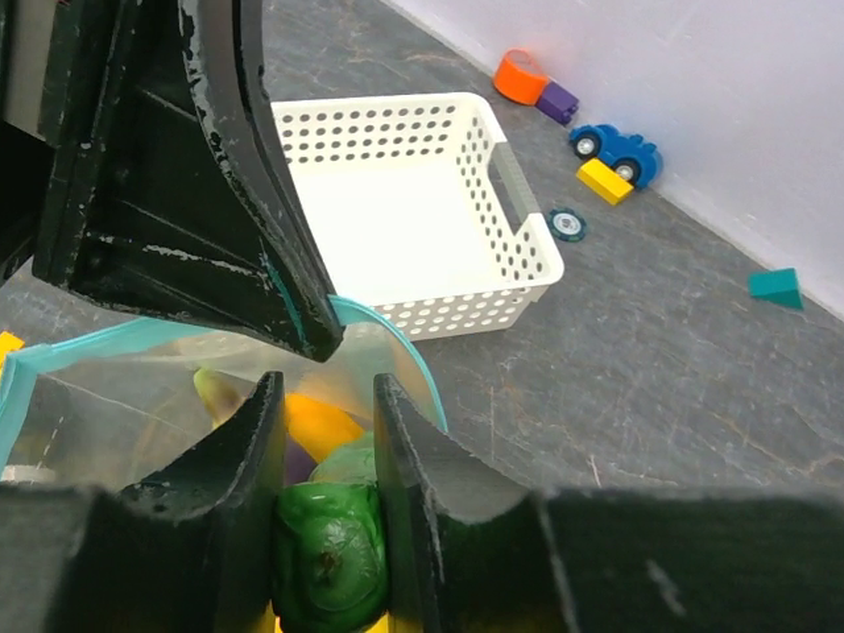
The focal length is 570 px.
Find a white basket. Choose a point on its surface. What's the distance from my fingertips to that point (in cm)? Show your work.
Where the fingertips would meet: at (332, 382), depth ~ 15.0 cm
White basket: at (389, 154), depth ~ 54.3 cm
Forward = object depth - fingertip depth = 54.3 - 15.0 = 39.3 cm
Right of the fingertips ~ 5.0 cm
Down from the fingertips ~ -17.2 cm
Total distance = sqrt(forward**2 + right**2 + down**2) = sqrt(39.3**2 + 5.0**2 + (-17.2)**2) = 43.2 cm
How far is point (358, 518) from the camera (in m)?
0.103
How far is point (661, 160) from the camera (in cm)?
57.9
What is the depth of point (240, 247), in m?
0.153
